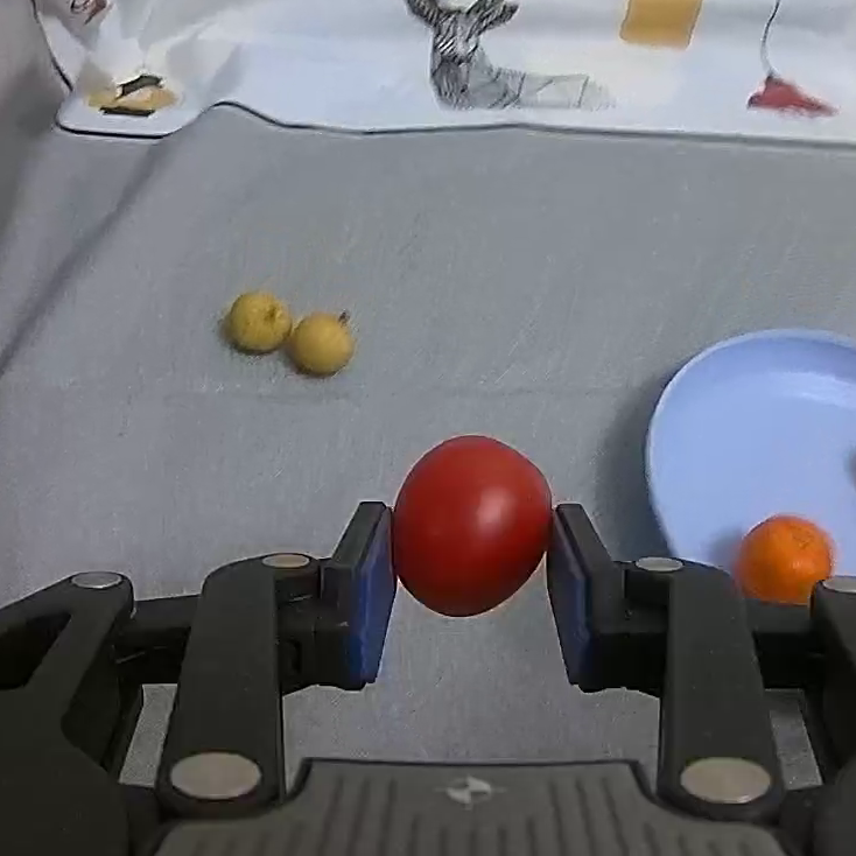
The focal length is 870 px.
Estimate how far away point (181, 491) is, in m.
0.320
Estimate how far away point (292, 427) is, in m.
0.353
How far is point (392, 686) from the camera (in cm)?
27.7
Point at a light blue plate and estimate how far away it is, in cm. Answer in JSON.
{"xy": [774, 421], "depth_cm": 38.9}
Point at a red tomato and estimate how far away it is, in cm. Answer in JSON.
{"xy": [470, 537], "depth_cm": 14.1}
